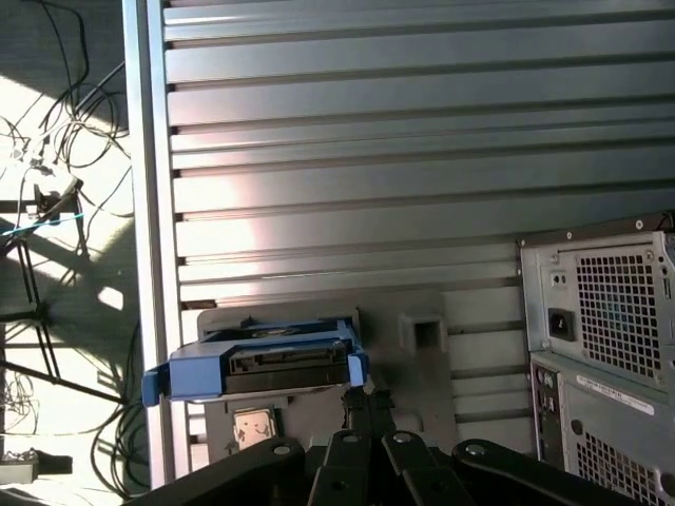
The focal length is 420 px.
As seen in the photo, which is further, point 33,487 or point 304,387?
point 33,487

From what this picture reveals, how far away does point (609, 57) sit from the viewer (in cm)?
38.5

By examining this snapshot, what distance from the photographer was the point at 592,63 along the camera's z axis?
0.387m

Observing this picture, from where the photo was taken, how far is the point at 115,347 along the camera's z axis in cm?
117.6

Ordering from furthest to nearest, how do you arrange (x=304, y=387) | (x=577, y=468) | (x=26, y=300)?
1. (x=26, y=300)
2. (x=577, y=468)
3. (x=304, y=387)

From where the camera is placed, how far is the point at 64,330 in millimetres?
1172

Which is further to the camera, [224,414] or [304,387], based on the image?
[224,414]

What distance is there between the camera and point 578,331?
12.30 inches

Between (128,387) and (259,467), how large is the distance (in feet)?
4.131

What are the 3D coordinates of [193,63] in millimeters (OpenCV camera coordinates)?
(-131, -177, 376)

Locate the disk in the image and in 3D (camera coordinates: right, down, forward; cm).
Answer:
[269, 363], at (-3.5, 5.5, 21.8)

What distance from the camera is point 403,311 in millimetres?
369

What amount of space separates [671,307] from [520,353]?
0.580 ft

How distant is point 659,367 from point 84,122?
4.566 ft

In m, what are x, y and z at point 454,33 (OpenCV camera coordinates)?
(0.108, -0.208, 0.381)

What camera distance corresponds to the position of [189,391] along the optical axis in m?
0.212

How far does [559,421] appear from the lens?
32.0cm

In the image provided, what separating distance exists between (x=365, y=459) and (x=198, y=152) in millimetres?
335

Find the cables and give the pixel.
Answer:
(74, 110)
